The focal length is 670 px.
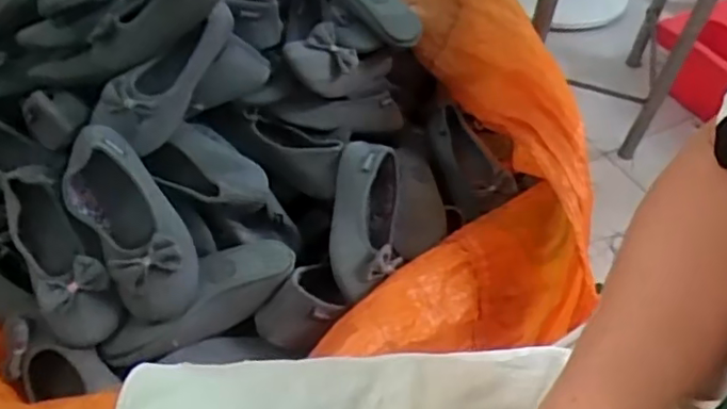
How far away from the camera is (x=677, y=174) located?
0.349 m

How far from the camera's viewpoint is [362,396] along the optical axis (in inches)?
16.06

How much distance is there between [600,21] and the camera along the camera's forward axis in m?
1.630

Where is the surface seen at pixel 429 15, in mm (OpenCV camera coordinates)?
(115, -333, 1173)

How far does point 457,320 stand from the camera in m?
0.804

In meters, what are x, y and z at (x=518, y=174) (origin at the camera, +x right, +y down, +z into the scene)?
(0.242, -0.047, 1.040)

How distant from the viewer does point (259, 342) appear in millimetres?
794

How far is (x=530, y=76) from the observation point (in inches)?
35.25

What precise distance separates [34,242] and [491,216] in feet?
1.989

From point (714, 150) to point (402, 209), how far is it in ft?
2.008

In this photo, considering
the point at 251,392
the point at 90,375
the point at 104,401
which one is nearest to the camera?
the point at 251,392

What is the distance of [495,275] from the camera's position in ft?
2.874

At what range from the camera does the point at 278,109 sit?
0.983 m

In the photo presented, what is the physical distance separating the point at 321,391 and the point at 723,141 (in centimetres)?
26.6

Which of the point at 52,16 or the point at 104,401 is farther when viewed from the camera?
the point at 52,16

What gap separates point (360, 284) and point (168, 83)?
1.228 ft

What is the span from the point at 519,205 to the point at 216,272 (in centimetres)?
43.9

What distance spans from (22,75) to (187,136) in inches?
12.30

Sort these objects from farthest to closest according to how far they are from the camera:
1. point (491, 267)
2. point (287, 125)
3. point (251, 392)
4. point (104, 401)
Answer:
point (287, 125), point (491, 267), point (104, 401), point (251, 392)

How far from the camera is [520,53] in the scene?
3.064ft

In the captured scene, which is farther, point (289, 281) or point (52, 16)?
point (52, 16)

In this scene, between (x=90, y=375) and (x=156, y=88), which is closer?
(x=90, y=375)

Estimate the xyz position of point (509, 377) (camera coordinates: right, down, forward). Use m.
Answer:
(0.095, 0.113, 0.434)
